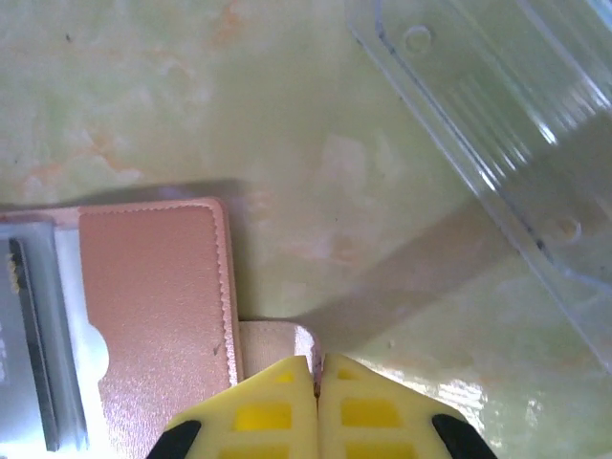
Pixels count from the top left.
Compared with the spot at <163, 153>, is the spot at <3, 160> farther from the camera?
Yes.

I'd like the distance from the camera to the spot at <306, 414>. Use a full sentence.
The depth at the spot at <306, 414> is 6.5 cm.

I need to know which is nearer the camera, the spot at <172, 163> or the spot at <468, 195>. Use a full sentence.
Of the spot at <172, 163> and the spot at <468, 195>, the camera is closer to the spot at <468, 195>.

